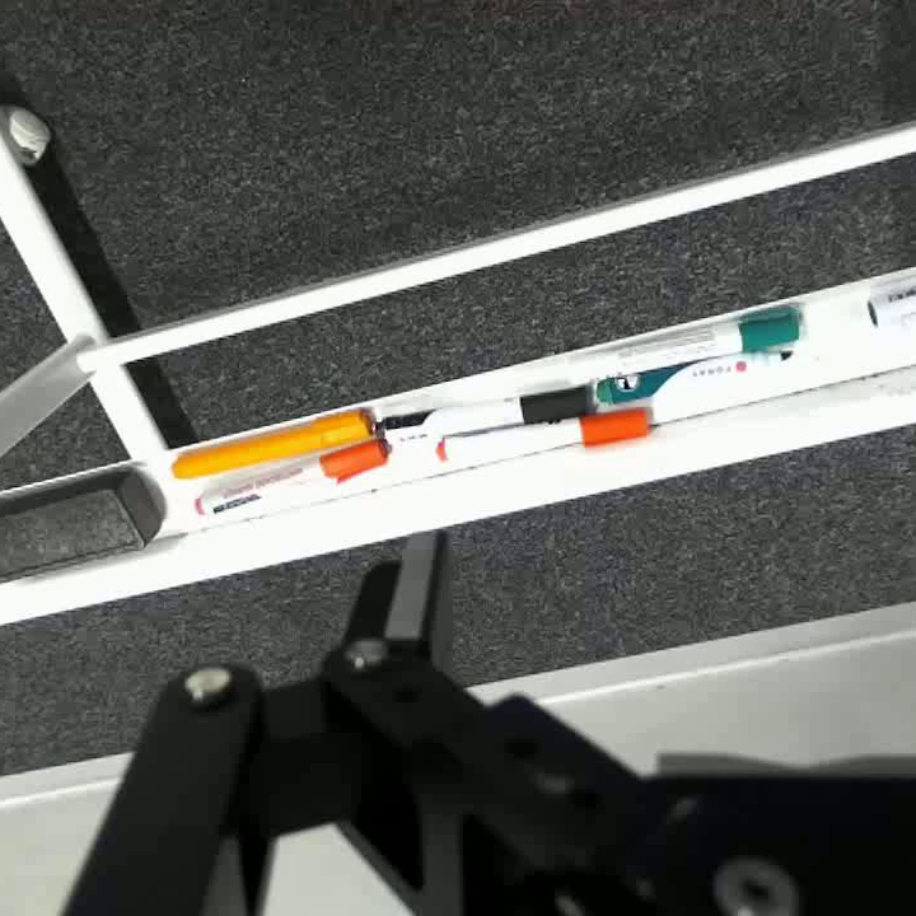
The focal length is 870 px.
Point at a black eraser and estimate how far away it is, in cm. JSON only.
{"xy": [80, 519], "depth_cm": 58.2}
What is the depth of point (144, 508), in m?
0.593
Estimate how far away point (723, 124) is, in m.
1.208
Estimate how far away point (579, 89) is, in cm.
119.3
